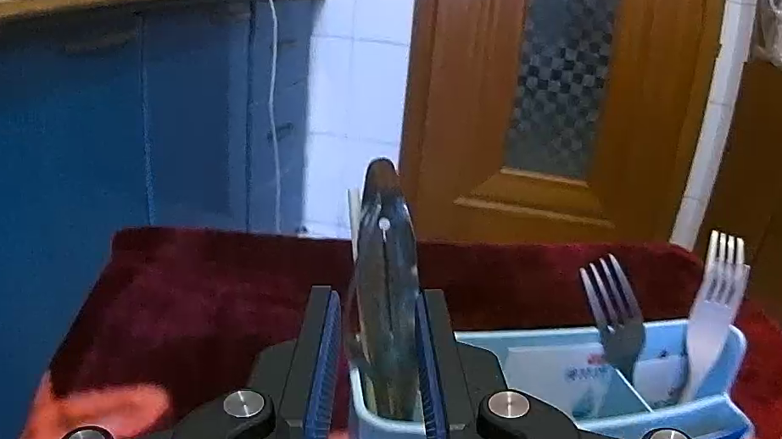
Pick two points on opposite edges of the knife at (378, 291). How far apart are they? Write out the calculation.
Real span ≈ 1.5 cm
Edges: (355, 292), (420, 290)
Span in the image = sqrt((420 - 355)^2 + (292 - 290)^2) = 65 px
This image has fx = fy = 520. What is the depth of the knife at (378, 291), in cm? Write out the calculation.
Distance = focal length * real span / span in the image = 520 * 1.5 / 65 = 12.0 cm
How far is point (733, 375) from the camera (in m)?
0.206
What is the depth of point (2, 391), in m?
0.516
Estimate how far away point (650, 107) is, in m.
1.315
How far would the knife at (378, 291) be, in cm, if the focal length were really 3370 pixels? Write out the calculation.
Distance = focal length * real span / span in the image = 3370 * 1.5 / 65 = 77.8 cm
